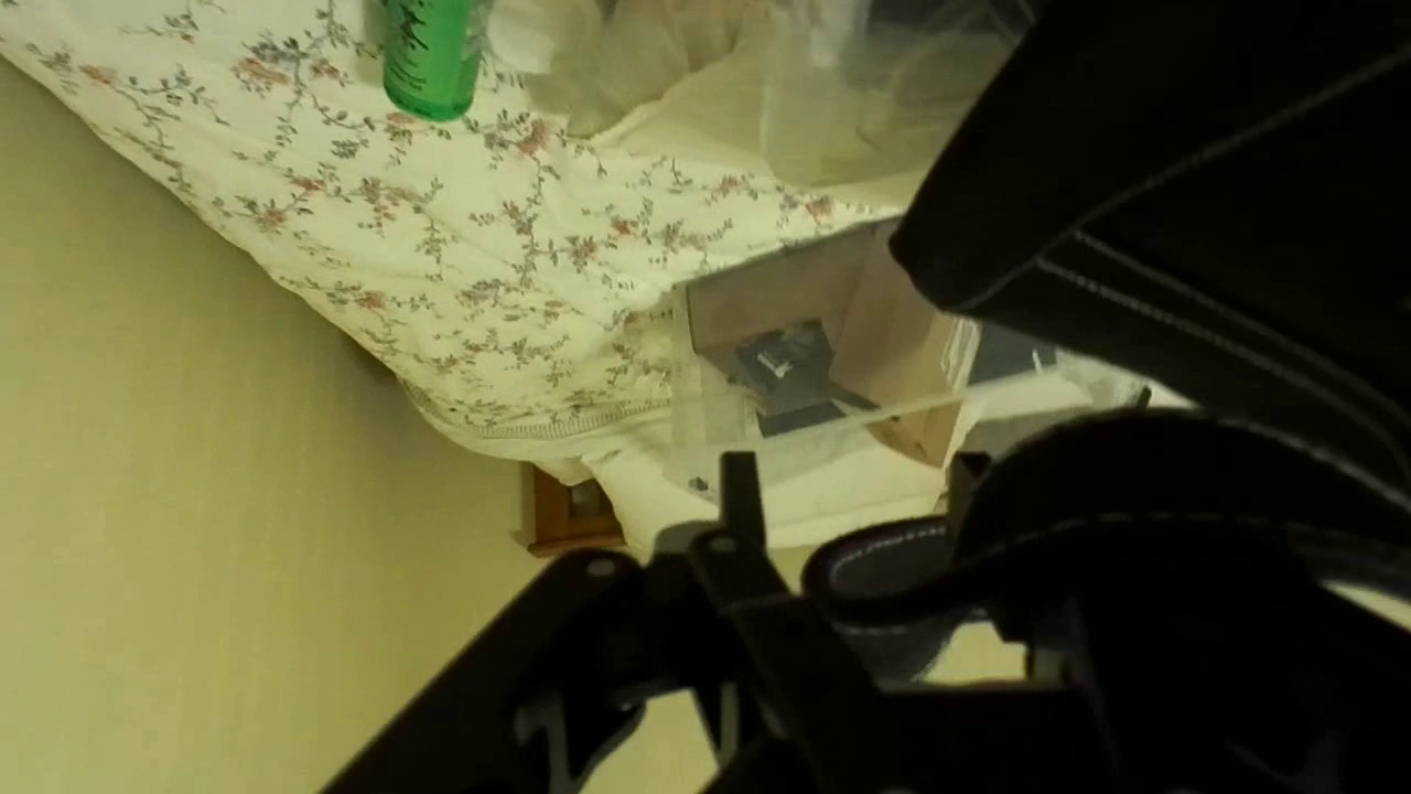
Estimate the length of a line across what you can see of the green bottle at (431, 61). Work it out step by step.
Actual span ≈ 7.0 cm
Edge pixels: (384, 61), (481, 61)
Span in the image = 481 - 384 = 97 px
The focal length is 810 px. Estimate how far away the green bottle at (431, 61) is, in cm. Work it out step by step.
Depth = focal length * actual span / span in the image = 810 * 7.0 / 97 = 58.5 cm
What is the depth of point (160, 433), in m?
0.897
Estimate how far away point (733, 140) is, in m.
0.599
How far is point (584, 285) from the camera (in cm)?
96.9
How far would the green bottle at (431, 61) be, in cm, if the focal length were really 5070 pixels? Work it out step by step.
Depth = focal length * actual span / span in the image = 5070 * 7.0 / 97 = 365.9 cm
